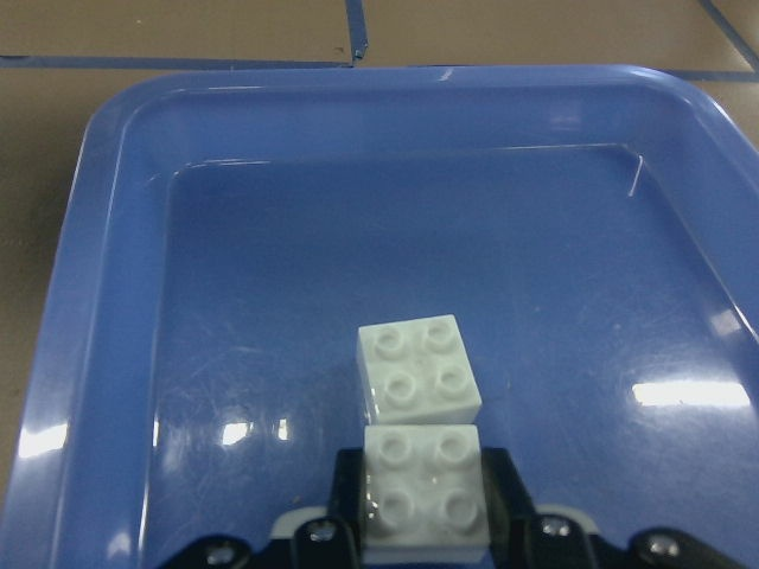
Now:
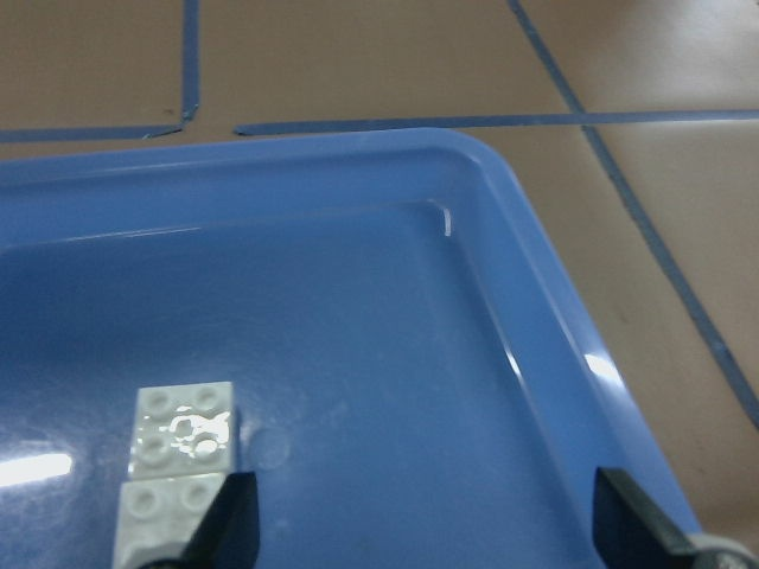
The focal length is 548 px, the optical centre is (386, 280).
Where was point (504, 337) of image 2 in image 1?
[723, 283]
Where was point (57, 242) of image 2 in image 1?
[246, 162]
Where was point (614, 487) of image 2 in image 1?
on the gripper
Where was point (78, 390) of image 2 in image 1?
[283, 304]
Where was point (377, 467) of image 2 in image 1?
[605, 408]
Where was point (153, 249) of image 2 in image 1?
[342, 175]
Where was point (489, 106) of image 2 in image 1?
[665, 60]
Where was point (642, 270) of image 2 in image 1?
out of view
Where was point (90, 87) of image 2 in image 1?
[260, 23]
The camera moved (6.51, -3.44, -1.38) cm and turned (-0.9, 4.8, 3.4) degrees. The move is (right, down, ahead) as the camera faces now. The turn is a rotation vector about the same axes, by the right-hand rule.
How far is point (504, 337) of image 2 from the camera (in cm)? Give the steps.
Same point in image 1: (723, 283)
Lens distortion: small
With the camera's turn undone = (723, 283) rotated by (0.9, -4.8, -3.4) degrees = (662, 257)
Shift in x = 662 − 504 = 158 px
Pixels from centre = 662 − 386 = 276 px
Depth = (focal length × move right − pixels from centre × move ahead) ÷ shift = (548 × 6.51 − 276 × (-1.38)) ÷ 158 = (3567.48 − (-380.88)) ÷ 158 = 3948.36 ÷ 158 = 25.0 cm
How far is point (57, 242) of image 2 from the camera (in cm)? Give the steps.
Same point in image 1: (246, 162)
Lens distortion: small
With the camera's turn undone = (246, 162) rotated by (0.9, -4.8, -3.4) degrees = (188, 160)
Shift in x = 188 − 57 = 131 px
Pixels from centre = 188 − 386 = -198 px
Depth = (focal length × move right − pixels from centre × move ahead) ÷ shift = (548 × 6.51 − (-198) × (-1.38)) ÷ 131 = (3567.48 − 273.24) ÷ 131 = 3294.24 ÷ 131 = 25.1 cm
